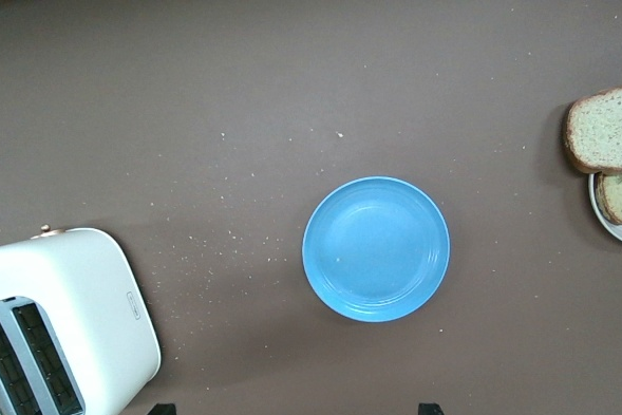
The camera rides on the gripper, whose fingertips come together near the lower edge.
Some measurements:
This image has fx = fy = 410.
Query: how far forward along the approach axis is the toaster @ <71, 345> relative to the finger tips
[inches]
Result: ~9.6 in.
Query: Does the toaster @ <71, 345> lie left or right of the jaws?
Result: Left.
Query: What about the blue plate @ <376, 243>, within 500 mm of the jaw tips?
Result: Yes.
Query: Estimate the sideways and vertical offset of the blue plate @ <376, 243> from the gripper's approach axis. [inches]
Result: 3.2 in right / 1.8 in up.
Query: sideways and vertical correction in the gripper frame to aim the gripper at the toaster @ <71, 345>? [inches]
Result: 9.8 in left / 1.9 in down.
